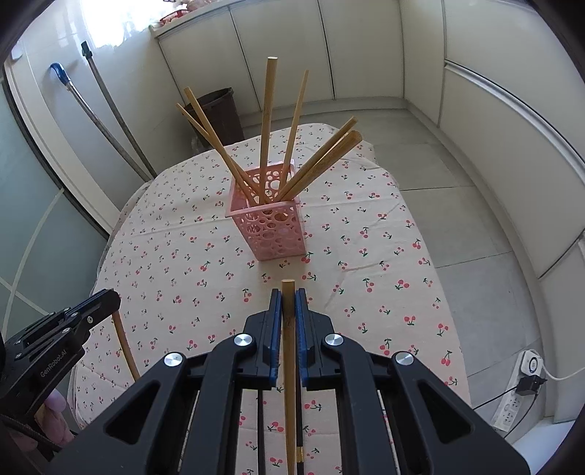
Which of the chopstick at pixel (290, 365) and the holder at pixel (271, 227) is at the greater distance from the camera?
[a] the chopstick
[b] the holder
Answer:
b
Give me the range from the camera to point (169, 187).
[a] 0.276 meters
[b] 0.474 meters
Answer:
b
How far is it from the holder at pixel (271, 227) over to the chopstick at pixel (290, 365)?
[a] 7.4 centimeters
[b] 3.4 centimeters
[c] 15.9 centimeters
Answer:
c
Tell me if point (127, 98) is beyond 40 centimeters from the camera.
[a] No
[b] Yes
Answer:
b
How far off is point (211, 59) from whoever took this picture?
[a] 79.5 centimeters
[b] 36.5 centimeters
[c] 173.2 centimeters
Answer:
a
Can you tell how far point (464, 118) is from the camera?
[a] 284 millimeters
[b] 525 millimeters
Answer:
b
